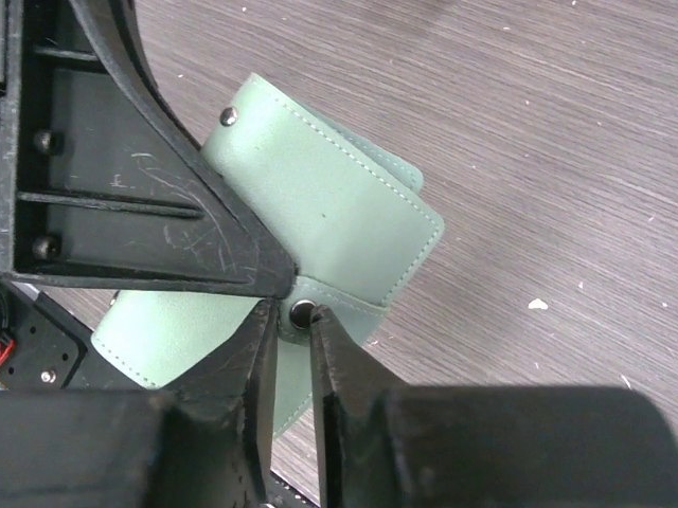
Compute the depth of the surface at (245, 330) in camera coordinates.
Around 11.4 centimetres.
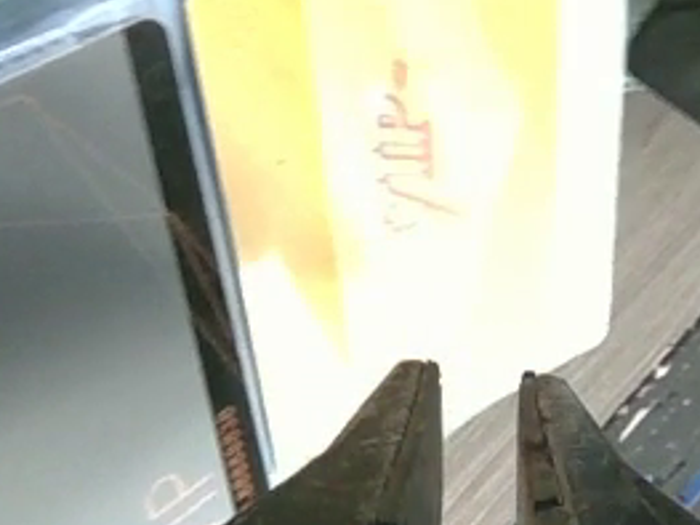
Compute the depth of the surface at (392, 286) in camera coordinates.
Around 16.9 centimetres.
